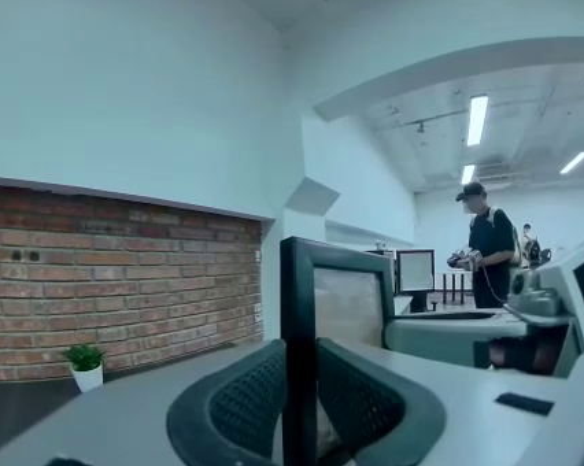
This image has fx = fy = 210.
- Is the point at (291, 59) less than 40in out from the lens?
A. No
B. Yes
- A
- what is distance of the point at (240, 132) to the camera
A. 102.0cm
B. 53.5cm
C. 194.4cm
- A
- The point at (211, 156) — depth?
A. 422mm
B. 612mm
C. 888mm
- C
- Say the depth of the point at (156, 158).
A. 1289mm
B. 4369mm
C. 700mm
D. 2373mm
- C
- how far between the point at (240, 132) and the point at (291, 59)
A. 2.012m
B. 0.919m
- B
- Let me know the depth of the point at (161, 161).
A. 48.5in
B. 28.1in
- B
